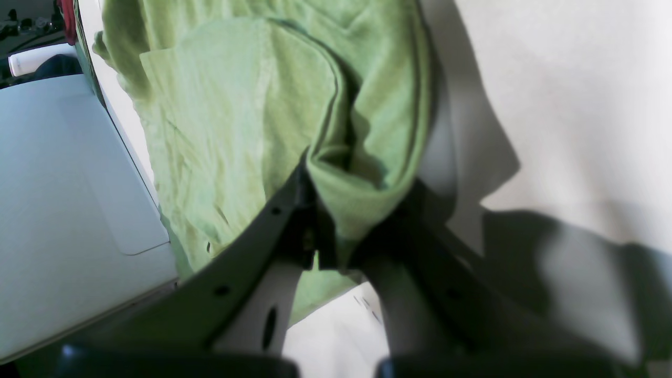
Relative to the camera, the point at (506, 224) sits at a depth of 8.0 cm.
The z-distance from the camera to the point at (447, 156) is 8.4 cm.
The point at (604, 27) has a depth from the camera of 5.3 cm.
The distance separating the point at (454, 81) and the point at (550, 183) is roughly 3.5 cm.
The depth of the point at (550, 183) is 6.8 cm.
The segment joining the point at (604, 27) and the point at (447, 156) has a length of 4.1 cm.
